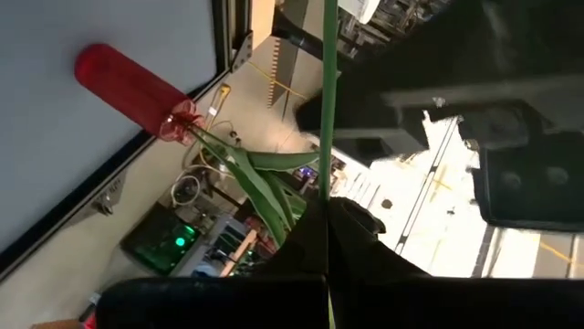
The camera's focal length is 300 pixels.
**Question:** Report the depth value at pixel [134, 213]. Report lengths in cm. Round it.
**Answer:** 233 centimeters

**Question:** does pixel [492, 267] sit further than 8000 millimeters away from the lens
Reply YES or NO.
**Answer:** NO

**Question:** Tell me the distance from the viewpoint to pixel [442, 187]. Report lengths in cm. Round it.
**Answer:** 401 centimeters

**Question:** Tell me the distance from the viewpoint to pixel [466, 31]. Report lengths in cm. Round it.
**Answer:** 9 centimeters

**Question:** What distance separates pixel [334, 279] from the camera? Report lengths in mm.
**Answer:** 84 millimeters

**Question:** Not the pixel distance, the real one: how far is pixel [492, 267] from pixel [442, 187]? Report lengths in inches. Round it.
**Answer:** 44 inches

